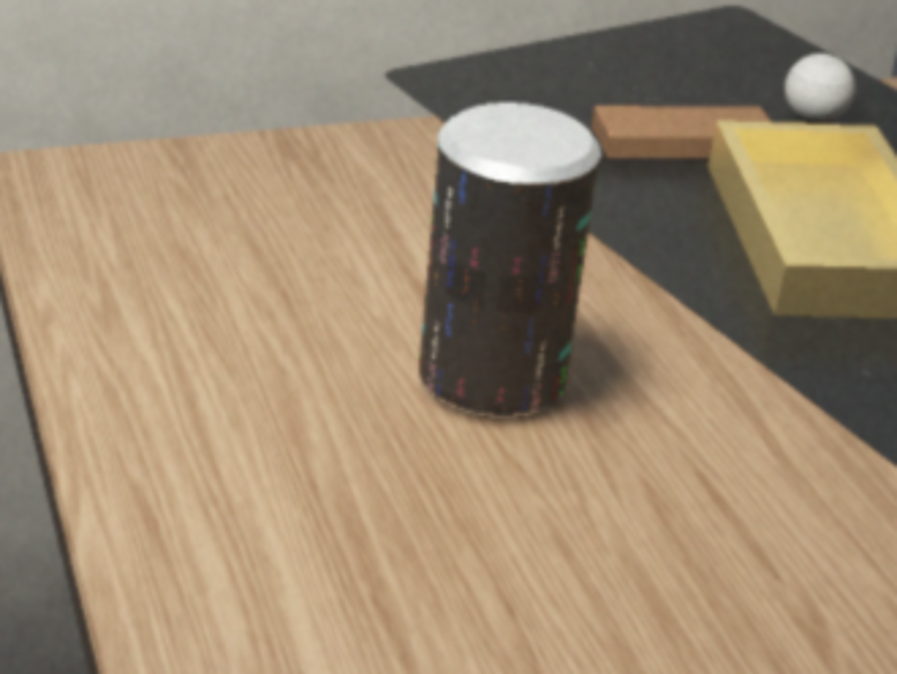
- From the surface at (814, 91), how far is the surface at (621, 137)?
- 13 cm
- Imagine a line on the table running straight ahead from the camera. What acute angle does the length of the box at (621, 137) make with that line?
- 78 degrees
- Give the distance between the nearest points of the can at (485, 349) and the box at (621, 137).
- 20 cm
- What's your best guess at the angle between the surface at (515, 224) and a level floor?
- 90 degrees
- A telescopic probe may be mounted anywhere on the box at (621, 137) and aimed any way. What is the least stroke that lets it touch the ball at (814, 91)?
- 2 cm
